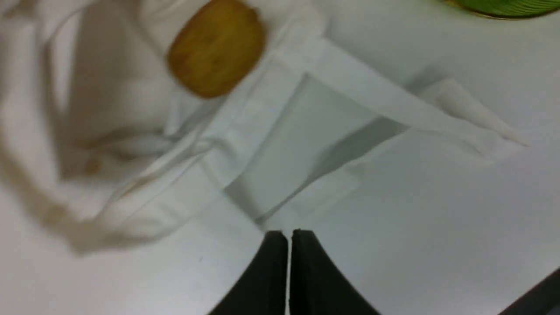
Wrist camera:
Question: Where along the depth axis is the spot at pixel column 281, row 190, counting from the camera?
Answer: 30.4 centimetres.

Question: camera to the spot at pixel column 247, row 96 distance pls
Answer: 29.3 centimetres.

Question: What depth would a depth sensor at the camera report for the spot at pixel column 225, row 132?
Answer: 29.1 centimetres.

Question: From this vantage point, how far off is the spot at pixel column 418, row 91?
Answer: 32.1 centimetres.

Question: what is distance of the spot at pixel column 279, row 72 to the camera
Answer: 29.3 centimetres.

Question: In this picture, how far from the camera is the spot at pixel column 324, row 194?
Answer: 30.6 centimetres.

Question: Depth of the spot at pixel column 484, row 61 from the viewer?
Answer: 33.0 centimetres.

